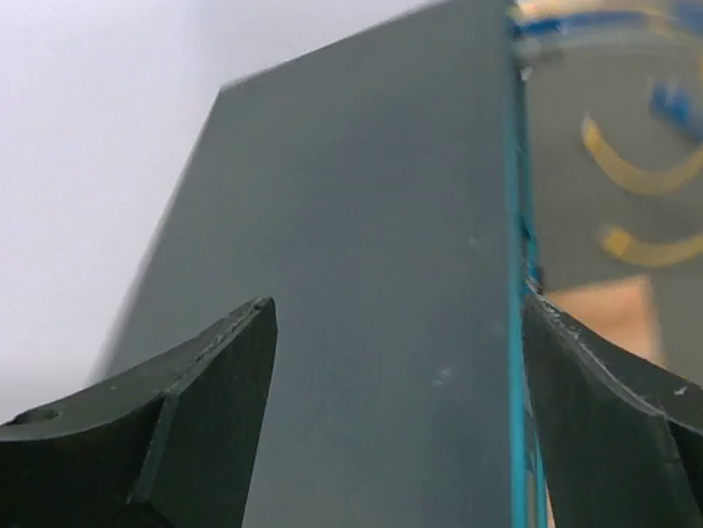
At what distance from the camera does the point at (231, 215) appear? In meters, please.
0.416 m
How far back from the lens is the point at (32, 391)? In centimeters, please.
62.8 cm
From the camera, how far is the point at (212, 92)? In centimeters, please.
57.5 cm
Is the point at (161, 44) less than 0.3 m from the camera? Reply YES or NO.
NO
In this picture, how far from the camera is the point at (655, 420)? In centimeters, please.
7.1 cm
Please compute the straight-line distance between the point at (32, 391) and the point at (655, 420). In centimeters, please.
68.0 cm
